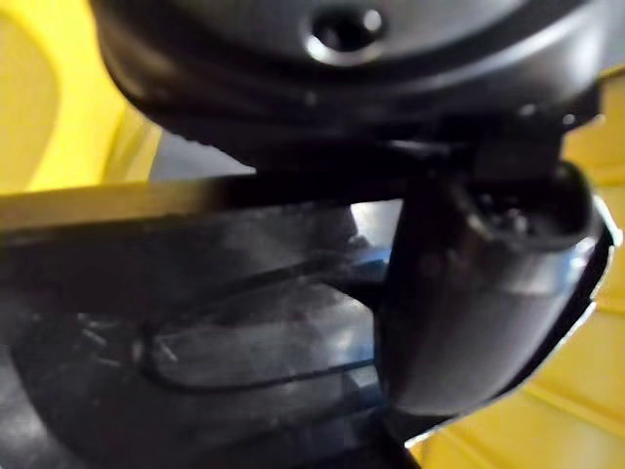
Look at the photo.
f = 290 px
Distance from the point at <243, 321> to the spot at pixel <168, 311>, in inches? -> 0.8 inches
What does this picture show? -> It is a blurry close-up of glossy black parts, including a rounded piece at the top and a tube-like piece on the right, against a mostly yellow background.
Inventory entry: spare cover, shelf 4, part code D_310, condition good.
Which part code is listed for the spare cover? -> The part code listed is D_310.
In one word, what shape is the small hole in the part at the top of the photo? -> Round
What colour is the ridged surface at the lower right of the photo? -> The ridged surface is yellow.
